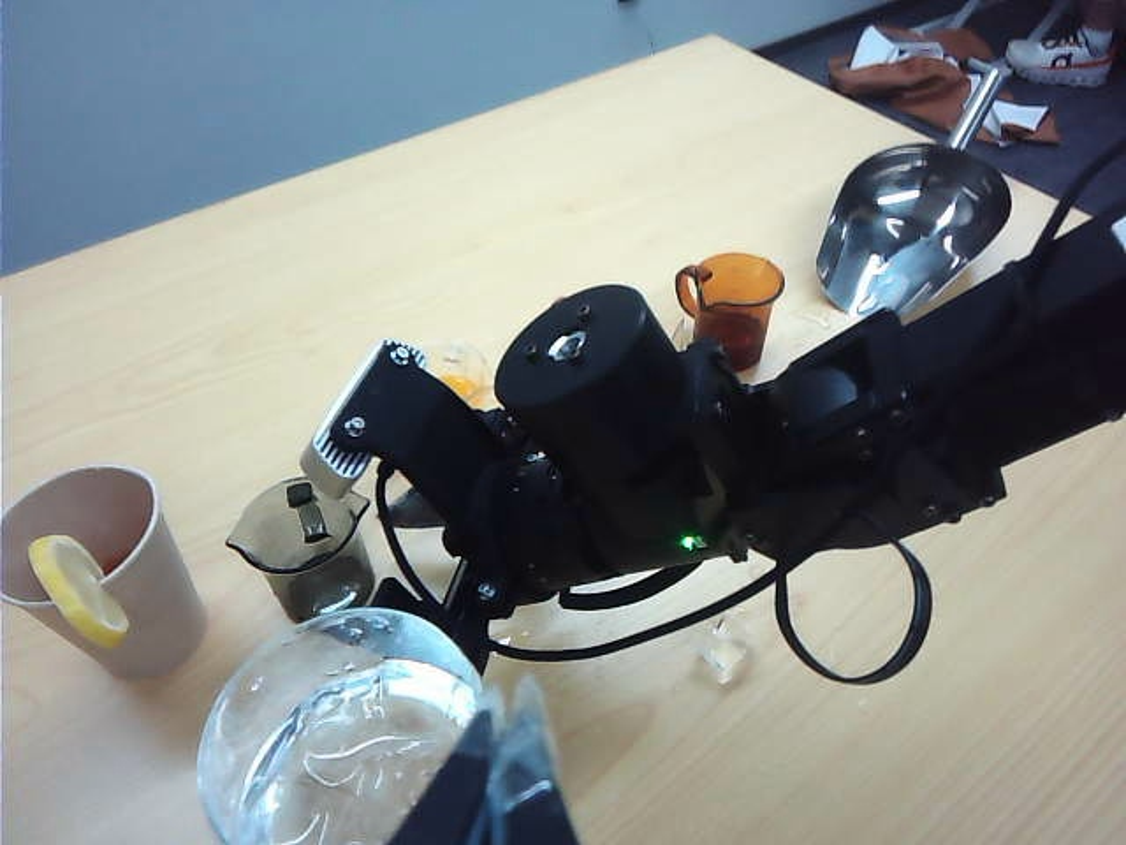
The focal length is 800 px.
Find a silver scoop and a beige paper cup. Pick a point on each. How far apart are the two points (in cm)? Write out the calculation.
Silver scoop: at (917, 212), depth ≈ 63.3 cm
Beige paper cup: at (108, 506), depth ≈ 39.2 cm
Offset in the image plane ≈ 53.8 cm
Depth offset = 63.3 - 39.2 = 24.1 cm
Distance = √(offset in the image plane² + depth offset²) = √(53.8² + 24.1²) = 59.0 cm
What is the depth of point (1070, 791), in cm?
36.4
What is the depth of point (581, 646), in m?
0.42
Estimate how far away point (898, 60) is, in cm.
273.5
